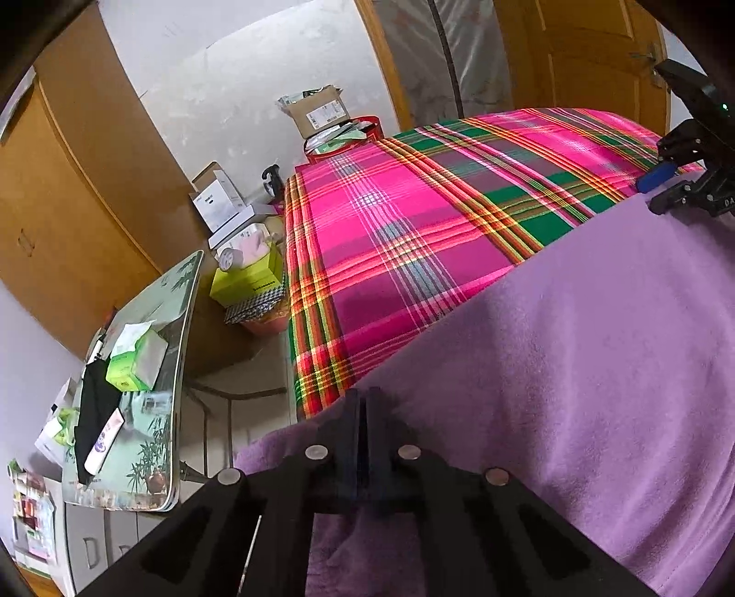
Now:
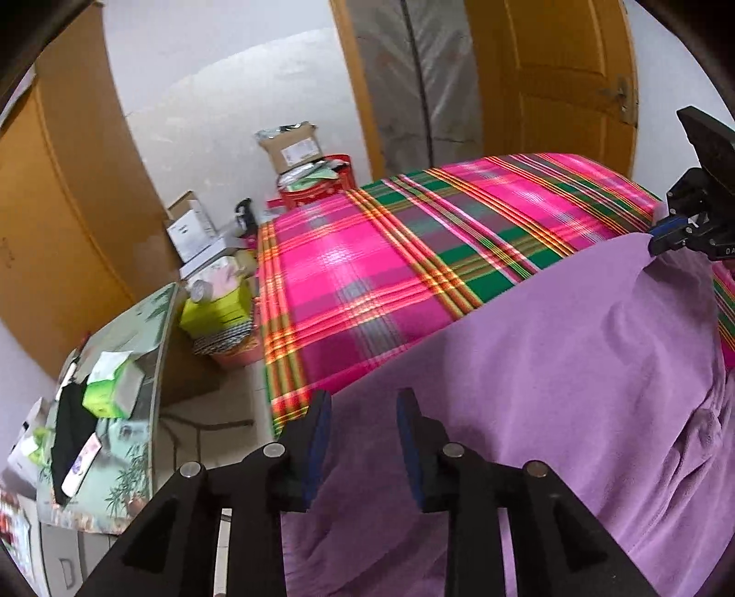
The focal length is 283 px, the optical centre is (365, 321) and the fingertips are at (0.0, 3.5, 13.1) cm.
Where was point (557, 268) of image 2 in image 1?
[612, 215]
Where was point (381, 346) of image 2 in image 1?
[429, 289]
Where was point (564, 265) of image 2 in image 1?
[619, 213]
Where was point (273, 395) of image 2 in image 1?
[298, 351]
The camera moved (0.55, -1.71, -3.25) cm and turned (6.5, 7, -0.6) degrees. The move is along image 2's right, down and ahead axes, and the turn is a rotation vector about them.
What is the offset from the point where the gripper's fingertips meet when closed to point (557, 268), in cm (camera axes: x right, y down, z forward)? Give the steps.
Match in image 1: (612, 215)
Lens distortion: too large to triangulate
Depth by eye ~ 20.0 cm
Right of the camera ~ 16.5 cm
Down from the camera ~ -4.6 cm
From the fingertips = (right, down, depth) - fingertips = (16.5, -4.6, 20.0) - (0.0, 3.5, 13.1) = (16.5, -8.1, 6.9) cm
Between the fingers? no
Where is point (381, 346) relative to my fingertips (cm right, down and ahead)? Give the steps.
Match in image 1: (429, 289)
Lens distortion: small
With the camera's turn undone = (429, 289) rotated by (-6.5, -7, 0.6) degrees = (393, 322)
Disparity in y = 322 - 346 = -24 px
Pixels from centre = 322 - 321 = 1 px
Depth = (focal length * move down - pixels from centre * move ahead) / disparity = (283 * (-1.71) - 1 * (-3.25)) / (-24) = (-483.93 - (-3.25)) / (-24) = -480.68 / (-24) = 20.0 cm
Right of the camera = (x - centre x) * depth / focal length = (381 - 365) * 20.0 / 283 = 1.1 cm
Down from the camera = (y - centre y) * depth / focal length = (346 - 321) * 20.0 / 283 = 1.8 cm
From the fingertips = (right, down, depth) - fingertips = (1.1, 1.8, 20.0) - (0.0, 3.5, 13.1) = (1.1, -1.7, 6.9) cm
Between the fingers? no
